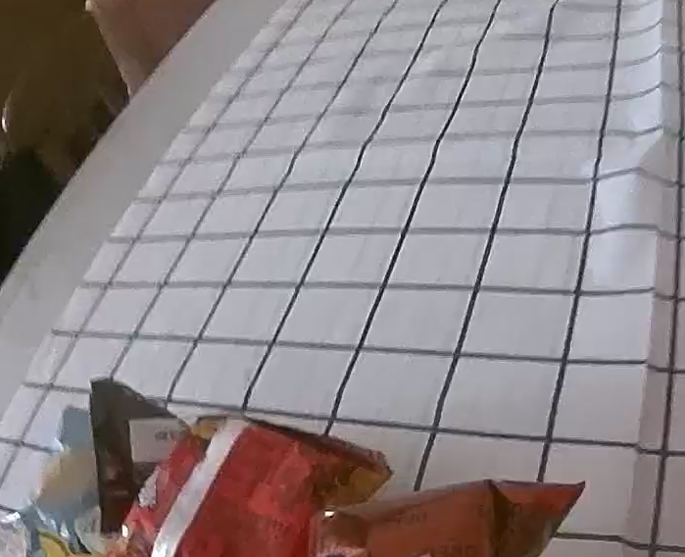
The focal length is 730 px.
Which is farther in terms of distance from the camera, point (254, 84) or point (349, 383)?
point (254, 84)

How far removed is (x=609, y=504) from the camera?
23.6cm

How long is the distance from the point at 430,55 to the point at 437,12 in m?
0.073

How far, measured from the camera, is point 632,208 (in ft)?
1.068

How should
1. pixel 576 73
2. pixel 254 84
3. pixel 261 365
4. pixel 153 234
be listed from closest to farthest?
pixel 261 365 → pixel 576 73 → pixel 153 234 → pixel 254 84

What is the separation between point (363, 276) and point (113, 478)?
156mm

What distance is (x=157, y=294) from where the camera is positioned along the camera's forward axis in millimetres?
417

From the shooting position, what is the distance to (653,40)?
414 millimetres

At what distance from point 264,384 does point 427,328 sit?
81 millimetres

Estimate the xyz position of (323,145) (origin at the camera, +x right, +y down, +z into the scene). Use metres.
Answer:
(-0.013, -0.085, 0.459)

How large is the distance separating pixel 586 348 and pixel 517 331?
3.2 cm

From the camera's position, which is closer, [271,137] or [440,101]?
[440,101]

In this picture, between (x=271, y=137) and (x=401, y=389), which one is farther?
(x=271, y=137)

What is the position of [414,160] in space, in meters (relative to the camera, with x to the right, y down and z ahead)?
(0.040, -0.068, 0.415)

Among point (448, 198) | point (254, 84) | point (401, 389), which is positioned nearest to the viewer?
point (401, 389)

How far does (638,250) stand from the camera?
1.012 ft

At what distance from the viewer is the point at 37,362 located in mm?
417

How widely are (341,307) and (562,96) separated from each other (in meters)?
0.188

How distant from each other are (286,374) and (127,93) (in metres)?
0.705

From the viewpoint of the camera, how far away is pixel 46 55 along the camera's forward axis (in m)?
0.792

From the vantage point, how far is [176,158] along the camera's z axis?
517mm

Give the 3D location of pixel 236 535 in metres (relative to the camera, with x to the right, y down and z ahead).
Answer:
(-0.039, 0.090, 0.247)

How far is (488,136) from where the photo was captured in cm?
40.7
